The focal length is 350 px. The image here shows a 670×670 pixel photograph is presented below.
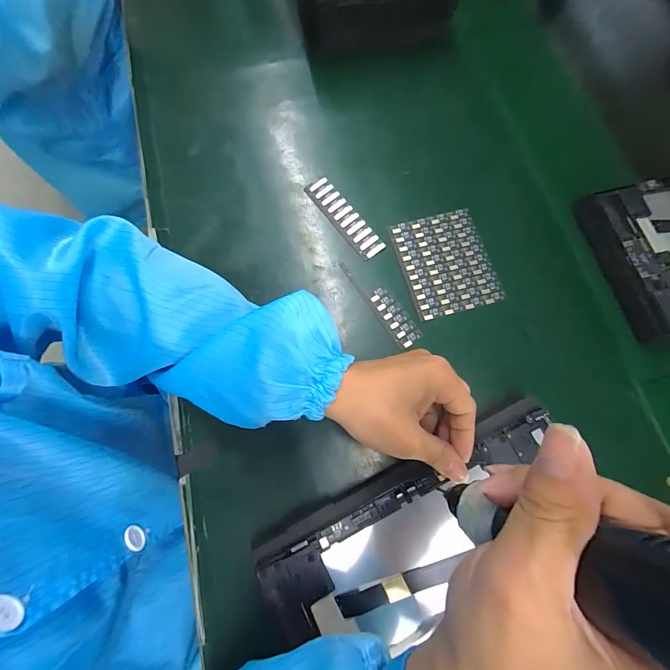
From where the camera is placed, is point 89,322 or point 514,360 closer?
point 89,322

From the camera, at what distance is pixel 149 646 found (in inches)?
10.46

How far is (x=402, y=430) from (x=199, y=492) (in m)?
0.17

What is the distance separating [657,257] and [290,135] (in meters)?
0.37

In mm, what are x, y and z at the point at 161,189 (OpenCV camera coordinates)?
(-169, -142, 342)

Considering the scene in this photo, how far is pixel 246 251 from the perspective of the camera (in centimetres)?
32.9

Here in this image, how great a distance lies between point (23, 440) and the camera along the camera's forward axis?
20.7 centimetres

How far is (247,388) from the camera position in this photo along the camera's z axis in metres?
0.22

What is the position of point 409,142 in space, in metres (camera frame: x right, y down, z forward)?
(0.077, -0.198, 0.360)

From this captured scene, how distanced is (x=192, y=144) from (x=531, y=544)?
42.0 centimetres

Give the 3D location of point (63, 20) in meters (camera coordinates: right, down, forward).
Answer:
(-0.260, -0.301, 0.336)

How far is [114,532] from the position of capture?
0.868ft

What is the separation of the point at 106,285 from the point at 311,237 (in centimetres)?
17.4

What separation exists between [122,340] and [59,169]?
49.6 centimetres

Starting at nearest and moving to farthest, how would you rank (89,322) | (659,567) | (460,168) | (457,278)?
1. (659,567)
2. (89,322)
3. (457,278)
4. (460,168)

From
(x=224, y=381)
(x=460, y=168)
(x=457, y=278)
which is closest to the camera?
(x=224, y=381)

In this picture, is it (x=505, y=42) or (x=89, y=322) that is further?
(x=505, y=42)

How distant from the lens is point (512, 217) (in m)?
0.36

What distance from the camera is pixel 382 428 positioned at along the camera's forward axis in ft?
0.73

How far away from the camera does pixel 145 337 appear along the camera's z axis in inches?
9.45

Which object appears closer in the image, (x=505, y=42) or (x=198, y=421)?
(x=198, y=421)

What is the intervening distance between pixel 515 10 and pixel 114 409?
0.68m

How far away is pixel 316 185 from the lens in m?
0.34
